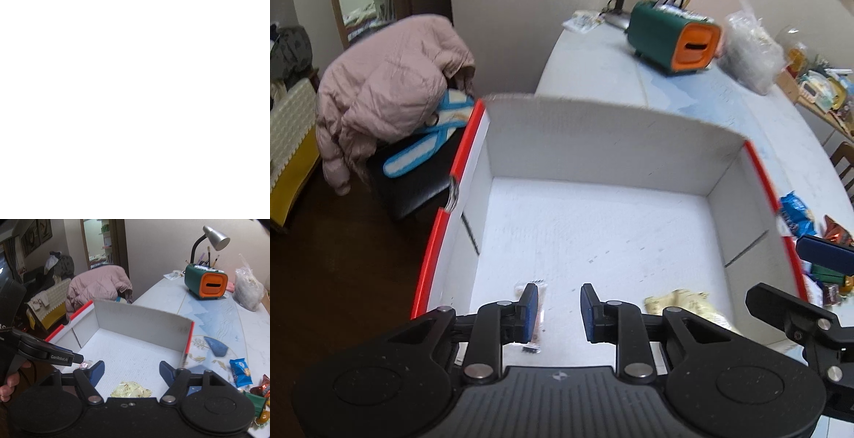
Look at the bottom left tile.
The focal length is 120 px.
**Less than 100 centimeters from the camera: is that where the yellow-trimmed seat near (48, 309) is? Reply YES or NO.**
NO

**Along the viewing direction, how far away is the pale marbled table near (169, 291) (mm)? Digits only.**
584

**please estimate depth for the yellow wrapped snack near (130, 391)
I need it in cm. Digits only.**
20.4

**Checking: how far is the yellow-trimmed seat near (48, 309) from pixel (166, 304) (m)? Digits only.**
1.504

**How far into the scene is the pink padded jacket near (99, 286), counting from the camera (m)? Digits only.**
0.861

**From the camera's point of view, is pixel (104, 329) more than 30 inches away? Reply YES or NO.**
NO

